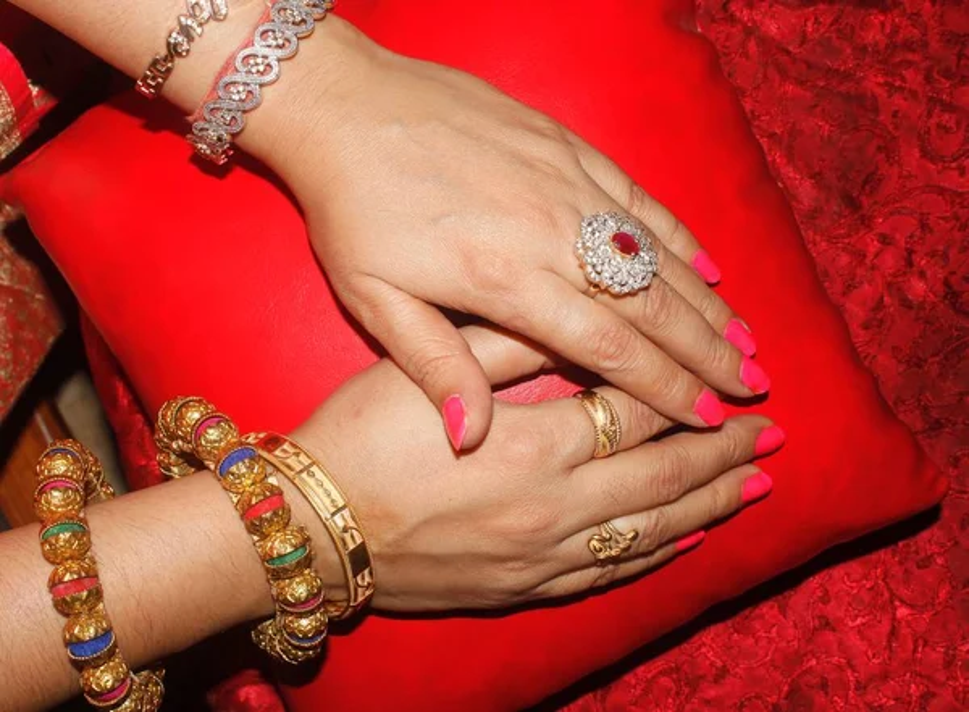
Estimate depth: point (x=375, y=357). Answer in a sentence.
Its depth is about 17.9 in.
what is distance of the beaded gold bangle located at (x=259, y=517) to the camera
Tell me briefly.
Estimated at 16.8 in.
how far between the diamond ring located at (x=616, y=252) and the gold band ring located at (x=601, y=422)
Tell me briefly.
Best guess: 2.1 in.
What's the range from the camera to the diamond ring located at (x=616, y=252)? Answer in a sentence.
I'd say 17.0 in.
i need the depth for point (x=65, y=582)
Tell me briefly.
About 16.6 in from the camera.
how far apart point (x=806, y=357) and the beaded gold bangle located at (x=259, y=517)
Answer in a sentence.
The distance is about 7.0 in.
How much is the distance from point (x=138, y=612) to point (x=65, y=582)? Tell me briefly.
1.0 in
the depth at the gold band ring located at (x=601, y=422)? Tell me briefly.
Maybe 17.5 in.
